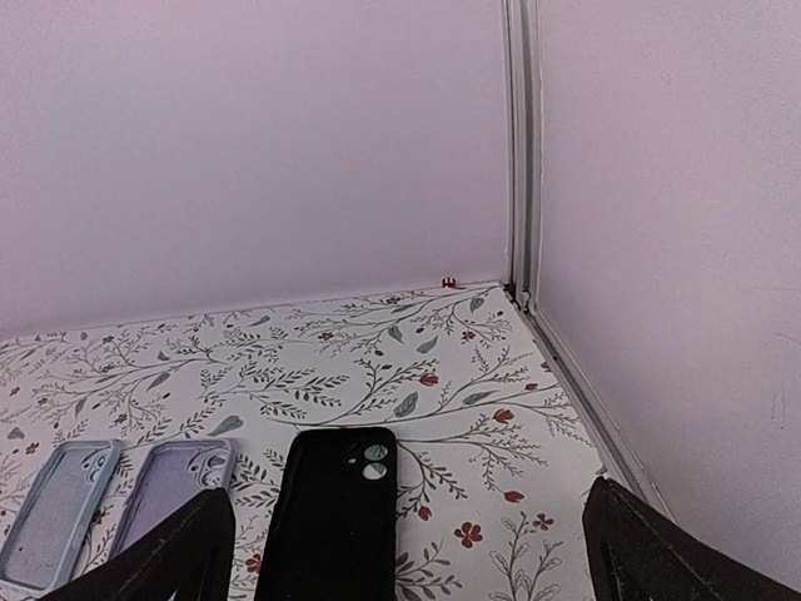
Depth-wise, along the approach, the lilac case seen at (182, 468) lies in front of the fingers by 13.0 centimetres.
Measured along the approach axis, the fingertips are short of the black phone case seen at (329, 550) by 7.1 centimetres.
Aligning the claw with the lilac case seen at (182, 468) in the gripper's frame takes 16.4 centimetres left and 14.2 centimetres down.
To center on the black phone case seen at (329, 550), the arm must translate left.
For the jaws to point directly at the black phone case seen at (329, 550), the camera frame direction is down.
